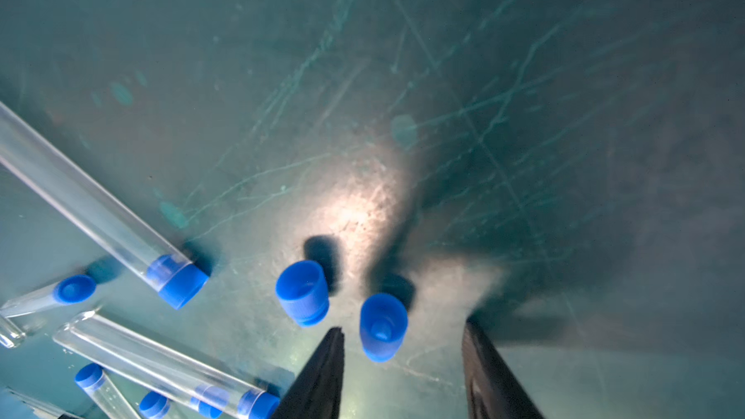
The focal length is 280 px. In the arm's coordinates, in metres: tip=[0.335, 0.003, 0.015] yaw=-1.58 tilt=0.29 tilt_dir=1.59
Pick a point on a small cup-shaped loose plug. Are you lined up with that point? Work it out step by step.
Small cup-shaped loose plug: at (383, 327)
Spot straight below the gripper: (399, 346)
Offset right in the image: about -0.004 m
Offset up in the image: about 0.012 m
Image right, in the arm's axes = (cos(yaw), sin(yaw)) = (cos(-1.58), sin(-1.58)) = (-0.009, -1.000)
Image up, in the arm's axes = (-sin(yaw), cos(yaw)) = (1.000, -0.009)
Move = offset right * image right + offset up * image up = -0.004 * (-0.009, -1.000) + 0.012 * (1.000, -0.009) = (0.012, 0.004) m
Goal = tip + move = (0.335, 0.003) + (0.012, 0.004) = (0.347, 0.007) m
Distance to move = sqrt(0.012^2 + 0.004^2) = 0.013 m
Lined up (within 0.02 m)? 0.013 < 0.02, so yes
